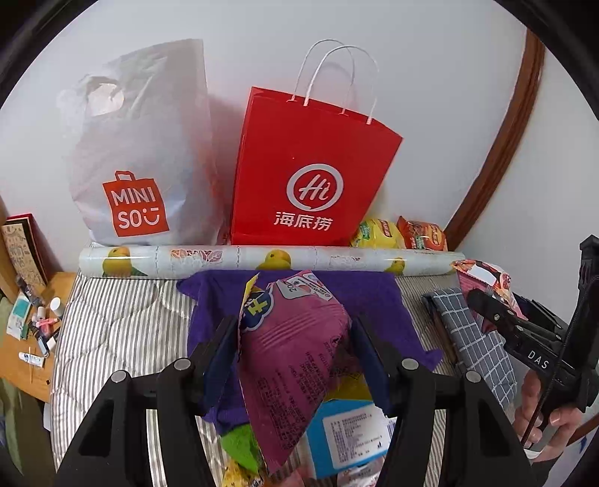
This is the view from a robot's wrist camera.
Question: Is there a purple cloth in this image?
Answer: yep

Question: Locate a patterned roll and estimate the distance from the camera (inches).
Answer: (270, 258), 13 inches

